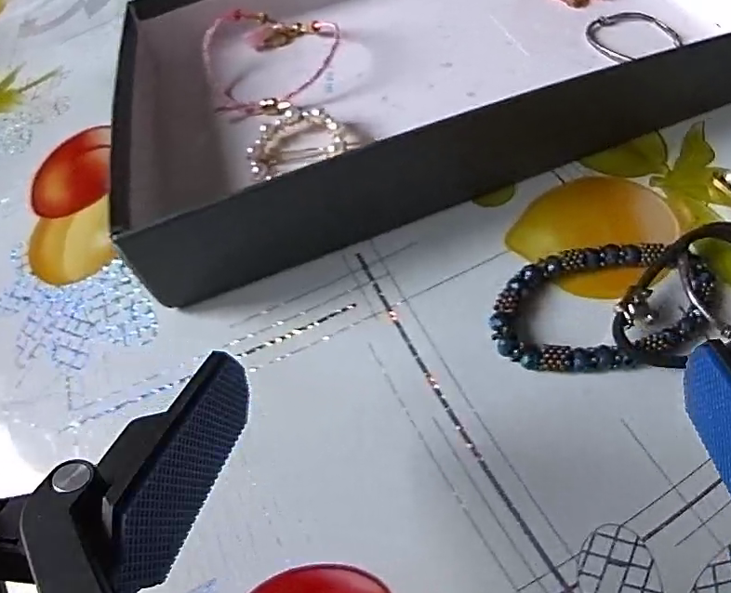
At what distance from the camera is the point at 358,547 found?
140mm

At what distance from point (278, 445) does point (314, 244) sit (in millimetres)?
66

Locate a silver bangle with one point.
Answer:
(631,35)

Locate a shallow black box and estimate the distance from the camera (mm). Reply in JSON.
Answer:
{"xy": [469, 142], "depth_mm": 171}

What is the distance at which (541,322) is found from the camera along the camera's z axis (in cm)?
16.6

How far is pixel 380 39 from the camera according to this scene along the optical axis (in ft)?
0.838

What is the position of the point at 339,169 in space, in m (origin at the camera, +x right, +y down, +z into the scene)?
(-0.008, -0.036, 0.163)

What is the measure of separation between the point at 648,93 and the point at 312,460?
168mm

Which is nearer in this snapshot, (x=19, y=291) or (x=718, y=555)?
(x=718, y=555)

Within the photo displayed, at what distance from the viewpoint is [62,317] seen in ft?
0.646

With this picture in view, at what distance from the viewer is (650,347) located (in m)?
0.148

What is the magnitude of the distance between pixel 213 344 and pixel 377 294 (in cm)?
5.6

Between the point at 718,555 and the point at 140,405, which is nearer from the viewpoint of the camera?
the point at 718,555

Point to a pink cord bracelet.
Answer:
[269,49]

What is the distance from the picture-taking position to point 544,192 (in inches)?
7.60

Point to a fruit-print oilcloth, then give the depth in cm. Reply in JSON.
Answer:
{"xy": [376, 514], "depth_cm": 14.4}

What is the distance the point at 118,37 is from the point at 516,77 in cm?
25.1

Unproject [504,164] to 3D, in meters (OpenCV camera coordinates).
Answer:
(0.047, -0.044, 0.186)

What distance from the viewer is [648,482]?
133 mm

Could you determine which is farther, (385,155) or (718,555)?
(385,155)

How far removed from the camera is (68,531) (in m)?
0.067

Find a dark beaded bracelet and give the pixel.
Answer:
[562, 309]
